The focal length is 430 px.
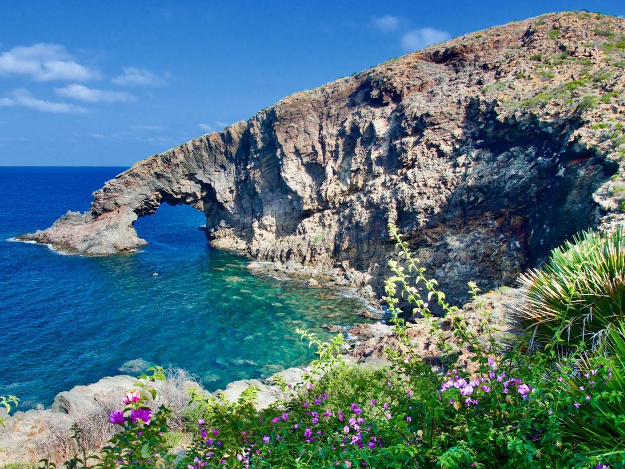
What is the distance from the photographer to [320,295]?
33.2 metres

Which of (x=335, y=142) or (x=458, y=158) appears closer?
(x=458, y=158)

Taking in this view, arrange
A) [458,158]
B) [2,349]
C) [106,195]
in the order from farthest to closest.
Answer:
[106,195], [458,158], [2,349]

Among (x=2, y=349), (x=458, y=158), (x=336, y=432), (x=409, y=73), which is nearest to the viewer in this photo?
(x=336, y=432)

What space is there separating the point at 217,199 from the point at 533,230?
39.1 m

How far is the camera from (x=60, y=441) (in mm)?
10791

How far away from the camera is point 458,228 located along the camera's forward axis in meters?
30.1

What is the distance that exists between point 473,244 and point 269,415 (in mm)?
25264

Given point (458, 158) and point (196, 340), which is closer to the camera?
point (196, 340)

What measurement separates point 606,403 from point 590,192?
20.5 metres

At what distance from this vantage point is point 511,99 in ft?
102

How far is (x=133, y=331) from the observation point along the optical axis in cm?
2699

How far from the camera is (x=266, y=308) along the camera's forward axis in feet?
101

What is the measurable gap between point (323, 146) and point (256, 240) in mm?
12767

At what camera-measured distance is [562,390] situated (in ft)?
14.1

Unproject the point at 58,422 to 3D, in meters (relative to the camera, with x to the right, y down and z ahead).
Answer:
(-7.87, 5.82, 13.52)

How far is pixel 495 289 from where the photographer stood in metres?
24.9

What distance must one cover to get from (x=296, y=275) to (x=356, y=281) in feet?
21.6

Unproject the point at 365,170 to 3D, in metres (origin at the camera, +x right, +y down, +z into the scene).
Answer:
(4.90, -5.96, 39.70)

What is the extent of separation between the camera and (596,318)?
626 cm

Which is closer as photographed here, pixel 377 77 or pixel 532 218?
pixel 532 218

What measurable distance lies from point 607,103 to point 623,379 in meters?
25.5

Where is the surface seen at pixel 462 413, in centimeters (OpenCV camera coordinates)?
(162, 193, 457)
